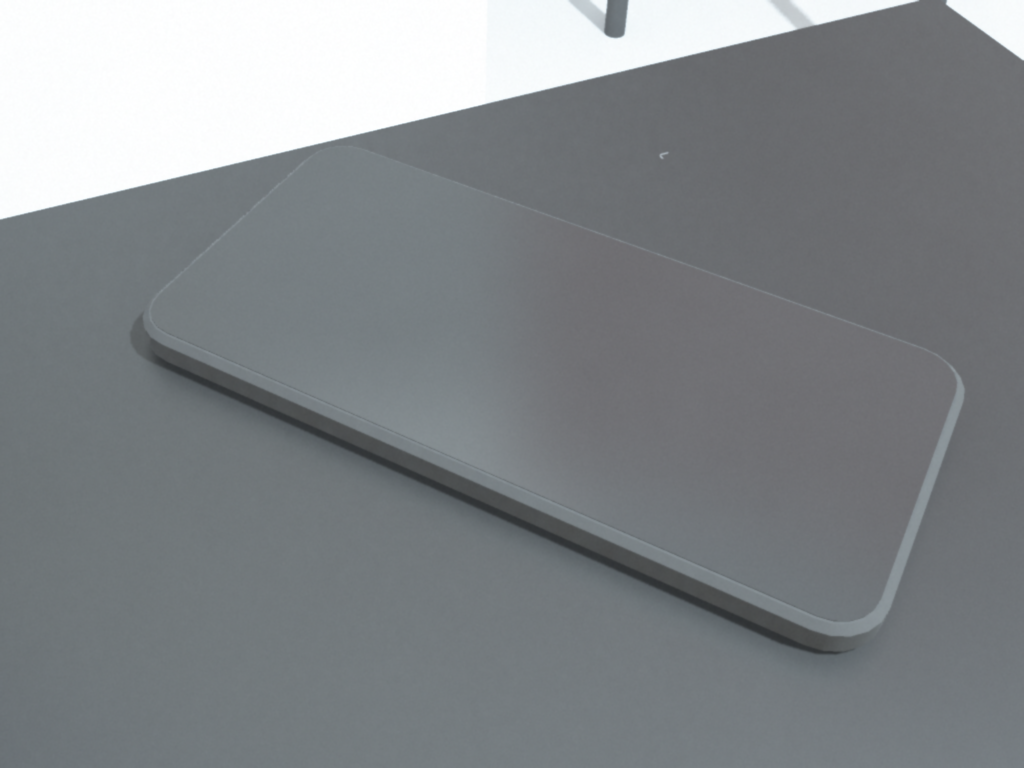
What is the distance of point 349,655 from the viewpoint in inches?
7.94

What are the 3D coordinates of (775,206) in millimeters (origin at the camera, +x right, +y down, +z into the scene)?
(65, -44, 291)

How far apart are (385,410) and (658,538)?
0.193 feet

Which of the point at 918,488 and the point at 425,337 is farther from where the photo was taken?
the point at 425,337

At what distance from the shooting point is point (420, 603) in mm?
209

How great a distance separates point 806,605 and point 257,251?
0.140 metres

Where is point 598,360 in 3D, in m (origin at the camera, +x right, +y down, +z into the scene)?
(0.018, -0.005, 0.241)

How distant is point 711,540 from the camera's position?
0.691ft

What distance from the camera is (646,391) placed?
235 mm

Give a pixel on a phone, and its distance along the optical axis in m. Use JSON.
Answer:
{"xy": [579, 386], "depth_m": 0.236}

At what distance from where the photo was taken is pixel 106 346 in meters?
0.250

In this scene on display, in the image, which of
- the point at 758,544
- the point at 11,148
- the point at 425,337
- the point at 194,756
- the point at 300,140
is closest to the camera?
the point at 194,756

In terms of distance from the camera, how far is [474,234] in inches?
10.51

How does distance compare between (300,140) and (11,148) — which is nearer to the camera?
(11,148)

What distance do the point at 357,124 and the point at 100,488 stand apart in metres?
0.550

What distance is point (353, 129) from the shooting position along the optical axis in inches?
29.28

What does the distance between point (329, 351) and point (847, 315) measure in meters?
0.116

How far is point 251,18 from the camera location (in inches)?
26.04
